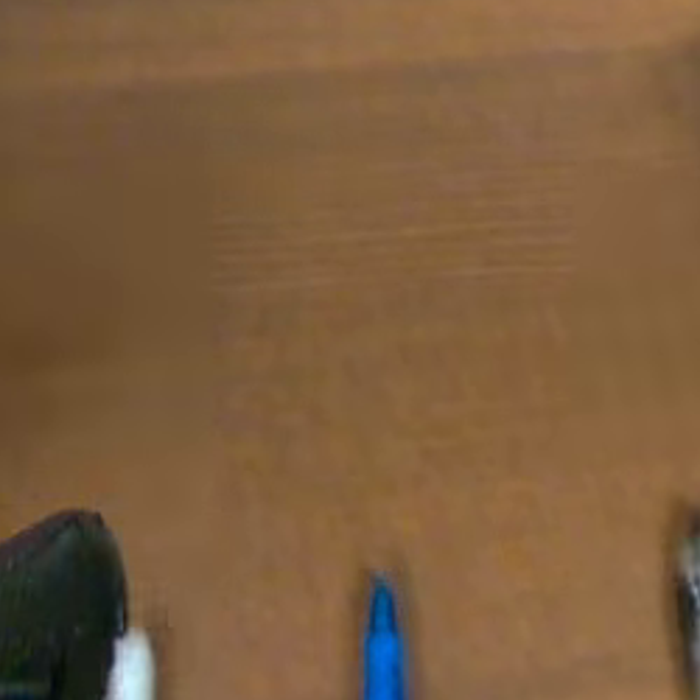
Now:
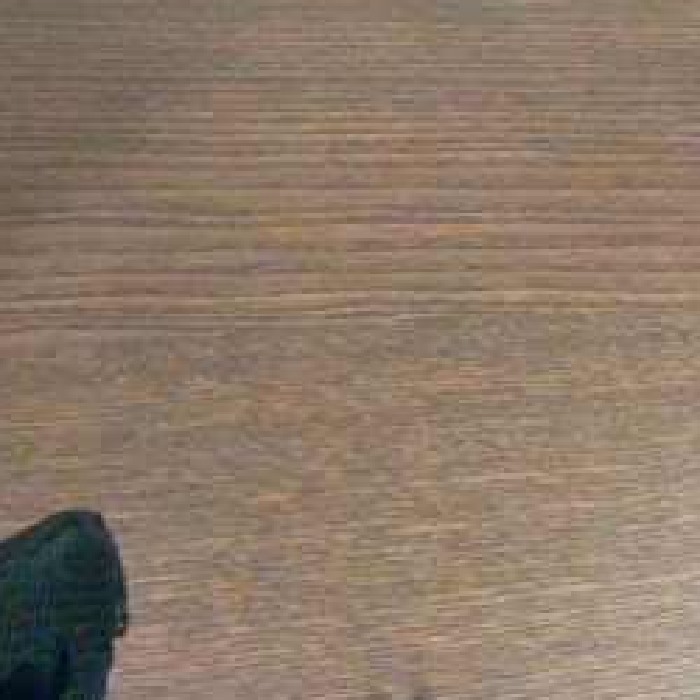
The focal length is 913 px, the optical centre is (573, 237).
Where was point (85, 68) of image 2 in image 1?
[167, 136]
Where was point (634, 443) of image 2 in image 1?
[570, 378]
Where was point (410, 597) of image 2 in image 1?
[391, 494]
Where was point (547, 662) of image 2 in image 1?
[498, 542]
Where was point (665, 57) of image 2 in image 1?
[596, 97]
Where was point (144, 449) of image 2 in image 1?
[198, 390]
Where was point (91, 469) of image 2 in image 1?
[160, 404]
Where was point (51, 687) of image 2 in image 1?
on the gripper
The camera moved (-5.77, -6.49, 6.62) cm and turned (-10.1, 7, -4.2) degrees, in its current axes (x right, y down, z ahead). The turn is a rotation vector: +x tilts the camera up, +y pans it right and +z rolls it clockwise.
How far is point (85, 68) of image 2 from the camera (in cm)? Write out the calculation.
In image 1: (167, 136)
Lens distortion: small
With the camera's turn undone = (167, 136) rotated by (10.1, -7, 4.2) degrees = (20, -82)
Shift in y = -82 - 68 = -150 px
Pixels from centre = -82 - 237 = -319 px
Depth = (focal length * move down - pixels from centre * move ahead) / shift = (913 * (-6.49) - (-319) * 6.62) / (-150) = (-5925.37 - (-2111.78)) / (-150) = -3813.59 / (-150) = 25.4 cm
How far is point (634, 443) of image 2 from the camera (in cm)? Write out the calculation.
In image 1: (570, 378)
Lens distortion: small
With the camera's turn undone = (570, 378) rotated by (10.1, -7, 4.2) degrees = (454, 212)
Shift in y = 212 - 443 = -231 px
Pixels from centre = 212 - 237 = -25 px
Depth = (focal length * move down - pixels from centre * move ahead) / shift = (913 * (-6.49) - (-25) * 6.62) / (-231) = (-5925.37 - (-165.5)) / (-231) = -5759.87 / (-231) = 24.9 cm
